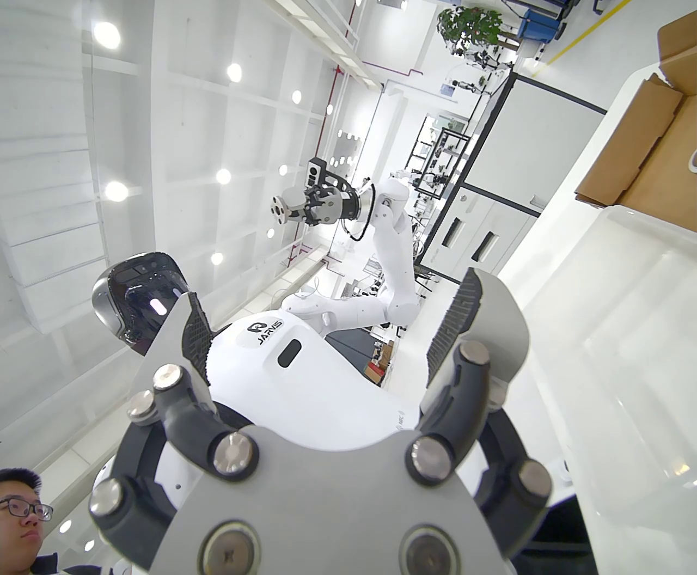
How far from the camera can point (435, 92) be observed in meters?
5.443

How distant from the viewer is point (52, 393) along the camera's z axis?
13.122 feet

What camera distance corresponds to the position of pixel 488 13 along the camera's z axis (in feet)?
11.823

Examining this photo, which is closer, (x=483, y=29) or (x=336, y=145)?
(x=483, y=29)

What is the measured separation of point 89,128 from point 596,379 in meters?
4.637

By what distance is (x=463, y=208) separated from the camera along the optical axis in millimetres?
973

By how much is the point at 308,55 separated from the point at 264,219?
3539mm

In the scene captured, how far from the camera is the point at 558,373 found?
394 mm

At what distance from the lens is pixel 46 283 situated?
3366 millimetres

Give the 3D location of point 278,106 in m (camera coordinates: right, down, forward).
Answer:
(-1.107, -3.387, 5.107)

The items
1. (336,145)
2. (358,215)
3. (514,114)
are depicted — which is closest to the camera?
(358,215)

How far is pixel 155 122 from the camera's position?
3431 millimetres

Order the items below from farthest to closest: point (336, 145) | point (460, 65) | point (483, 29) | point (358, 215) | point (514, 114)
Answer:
point (336, 145) → point (460, 65) → point (483, 29) → point (514, 114) → point (358, 215)

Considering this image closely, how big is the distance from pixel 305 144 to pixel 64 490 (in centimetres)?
806.7

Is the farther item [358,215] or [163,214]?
[163,214]

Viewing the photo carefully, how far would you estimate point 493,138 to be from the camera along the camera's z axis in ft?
2.812

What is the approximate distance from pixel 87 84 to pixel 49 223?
172.2 centimetres

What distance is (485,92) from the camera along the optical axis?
486.3cm

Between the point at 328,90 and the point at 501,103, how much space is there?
21.929ft

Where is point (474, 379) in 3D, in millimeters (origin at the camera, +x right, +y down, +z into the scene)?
(38, 28, 70)

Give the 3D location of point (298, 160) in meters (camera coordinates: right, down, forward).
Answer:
(-0.881, -2.835, 6.312)

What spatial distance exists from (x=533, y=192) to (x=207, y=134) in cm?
472.9

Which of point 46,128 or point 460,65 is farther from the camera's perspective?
point 460,65
